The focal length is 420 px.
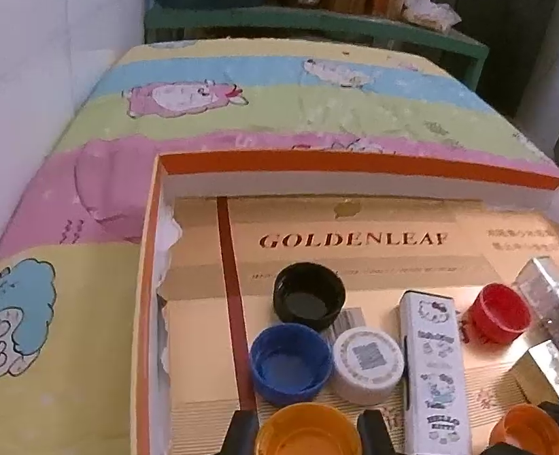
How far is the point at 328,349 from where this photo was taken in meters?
0.151

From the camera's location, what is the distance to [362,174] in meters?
0.257

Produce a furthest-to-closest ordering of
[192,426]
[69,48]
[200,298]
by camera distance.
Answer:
[69,48] > [200,298] > [192,426]

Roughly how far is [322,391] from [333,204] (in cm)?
13.2

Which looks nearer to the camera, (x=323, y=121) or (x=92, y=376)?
(x=92, y=376)

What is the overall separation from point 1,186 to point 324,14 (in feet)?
2.674

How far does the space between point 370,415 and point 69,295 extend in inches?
6.02

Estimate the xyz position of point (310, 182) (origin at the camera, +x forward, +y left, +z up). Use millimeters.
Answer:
(254, -18, 28)

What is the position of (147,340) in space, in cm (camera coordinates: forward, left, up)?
(14.4, 4.9, -4.0)

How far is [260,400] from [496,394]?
10.5cm

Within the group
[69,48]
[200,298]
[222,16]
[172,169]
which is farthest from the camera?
[222,16]

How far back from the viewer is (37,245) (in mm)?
212

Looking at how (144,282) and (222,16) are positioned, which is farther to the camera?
(222,16)

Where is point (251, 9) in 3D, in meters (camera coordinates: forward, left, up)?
(0.844, 0.067, 0.492)

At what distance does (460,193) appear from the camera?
0.274m

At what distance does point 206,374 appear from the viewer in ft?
0.500

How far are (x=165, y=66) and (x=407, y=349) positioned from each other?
0.458 meters

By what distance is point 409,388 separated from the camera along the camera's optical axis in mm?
146

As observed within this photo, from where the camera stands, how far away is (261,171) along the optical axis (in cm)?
24.5

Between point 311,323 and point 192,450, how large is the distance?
0.068m

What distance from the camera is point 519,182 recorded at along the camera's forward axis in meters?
0.276

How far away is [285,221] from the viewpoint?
0.238 meters
